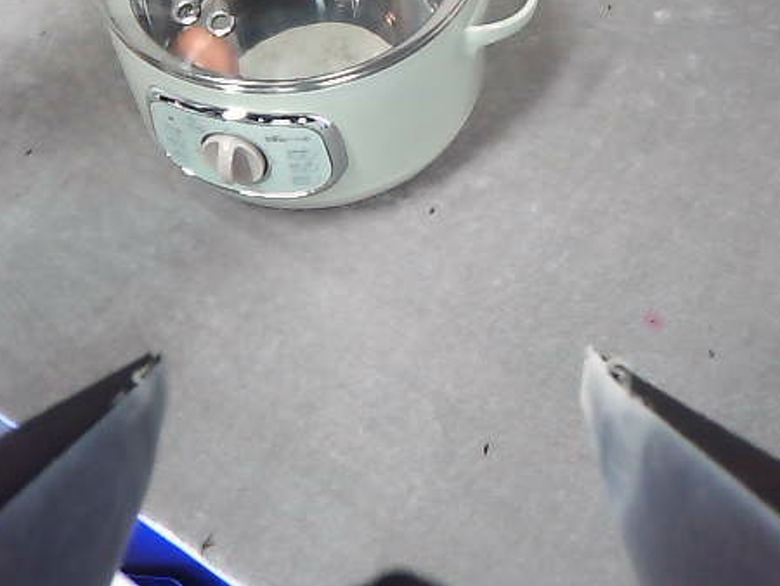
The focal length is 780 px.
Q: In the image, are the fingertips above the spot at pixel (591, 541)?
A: Yes.
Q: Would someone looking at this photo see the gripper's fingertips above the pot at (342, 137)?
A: No.
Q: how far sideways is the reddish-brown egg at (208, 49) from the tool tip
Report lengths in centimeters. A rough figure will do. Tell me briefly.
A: It comes to 12 centimeters left.
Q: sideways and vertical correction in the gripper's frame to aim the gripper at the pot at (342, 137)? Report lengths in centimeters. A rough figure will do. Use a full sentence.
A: It's 3 centimeters left and 4 centimeters down in the gripper's frame.
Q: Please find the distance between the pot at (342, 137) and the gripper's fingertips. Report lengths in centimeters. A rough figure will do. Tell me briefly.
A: Approximately 34 centimeters.
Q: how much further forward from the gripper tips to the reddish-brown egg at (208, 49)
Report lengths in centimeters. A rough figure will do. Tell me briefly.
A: 42 centimeters or so.
